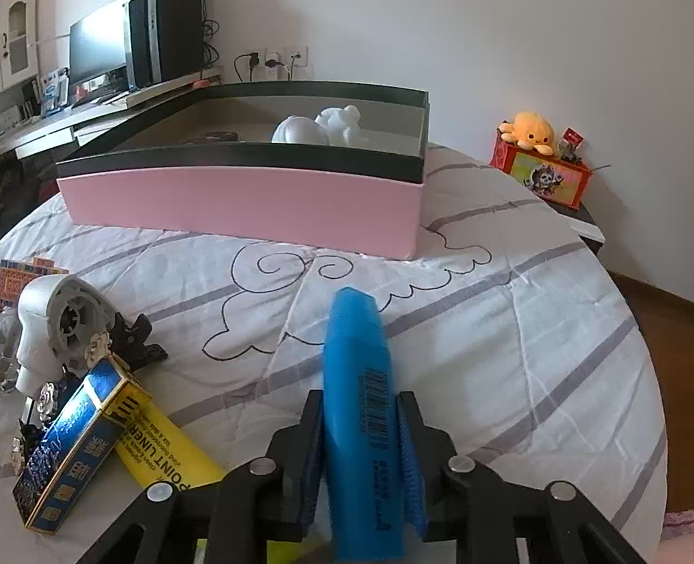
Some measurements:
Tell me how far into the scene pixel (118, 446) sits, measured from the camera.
approx. 8.8 cm
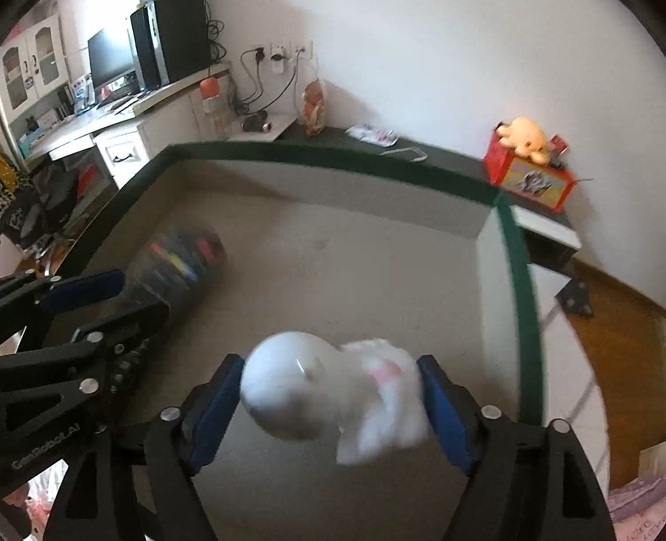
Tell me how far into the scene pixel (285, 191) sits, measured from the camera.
approx. 20.9 cm
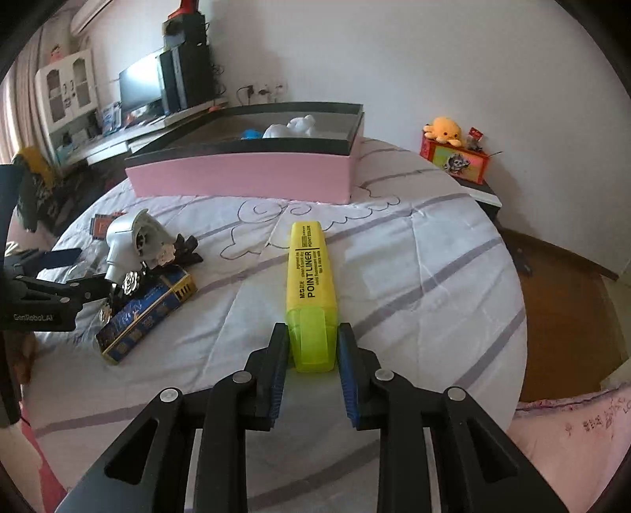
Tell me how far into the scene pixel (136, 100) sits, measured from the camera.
approx. 96.5 cm
